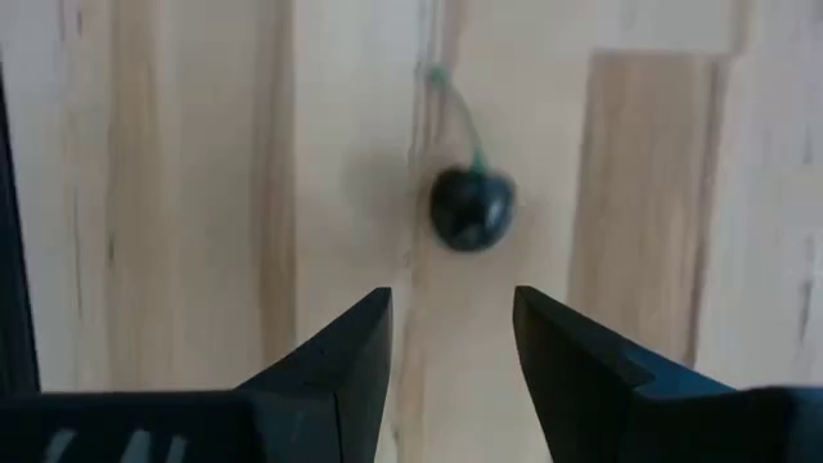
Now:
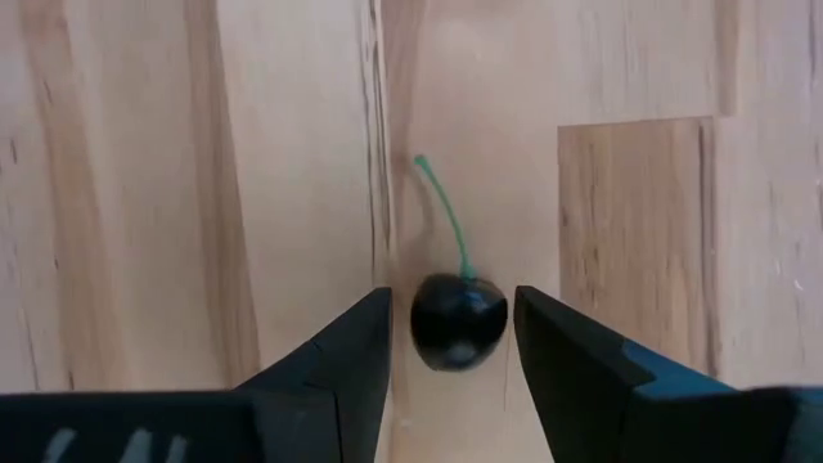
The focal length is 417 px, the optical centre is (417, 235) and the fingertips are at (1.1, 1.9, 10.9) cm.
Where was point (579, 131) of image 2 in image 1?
[611, 57]
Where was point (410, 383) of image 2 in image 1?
[428, 264]
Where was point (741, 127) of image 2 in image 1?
[749, 67]
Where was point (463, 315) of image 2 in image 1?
[479, 203]
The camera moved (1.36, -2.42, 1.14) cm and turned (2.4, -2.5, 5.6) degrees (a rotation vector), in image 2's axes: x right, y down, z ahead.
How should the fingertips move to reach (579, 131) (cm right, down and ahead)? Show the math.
Same point in image 1: (611, 57)
Lens distortion: small
Corrected for the turn = (611, 57) rotated by (-2.4, 2.5, -5.6) degrees = (612, 55)
Parallax in y = 55 - 131 = -76 px
Pixels from centre = 55 - 235 = -180 px
Depth = (focal length × move down - pixels from centre × move ahead) / parallax = (417 × (-2.42) - (-180) × 1.14) / (-76) = (-1009.14 - (-205.2)) / (-76) = -803.94 / (-76) = 10.6 cm
Right of the camera = (x - centre x) × depth / focal length = (579 - 417) × 10.6 / 417 = 4.1 cm
Down from the camera = (y - centre y) × depth / focal length = (131 - 235) × 10.6 / 417 = -2.6 cm
Offset = (right, down, depth) - fingertips = (4.1, -2.6, 10.6) - (1.1, 1.9, 10.9) = (3.0, -4.5, -0.3) cm
Would the fingertips close on that exact spot? no
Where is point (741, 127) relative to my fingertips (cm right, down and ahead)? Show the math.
Same point in image 1: (749, 67)
Lens distortion: small
Corrected for the turn = (749, 67) rotated by (-2.4, 2.5, -5.6) degrees = (756, 49)
Parallax in y = 49 - 127 = -78 px
Pixels from centre = 49 - 235 = -186 px
Depth = (focal length × move down - pixels from centre × move ahead) / parallax = (417 × (-2.42) - (-186) × 1.14) / (-78) = (-1009.14 - (-212.04)) / (-78) = -797.1 / (-78) = 10.2 cm
Right of the camera = (x - centre x) × depth / focal length = (741 - 417) × 10.2 / 417 = 7.9 cm
Down from the camera = (y - centre y) × depth / focal length = (127 - 235) × 10.2 / 417 = -2.6 cm
Offset = (right, down, depth) - fingertips = (7.9, -2.6, 10.2) - (1.1, 1.9, 10.9) = (6.8, -4.5, -0.7) cm
Would the fingertips close on that exact spot? no
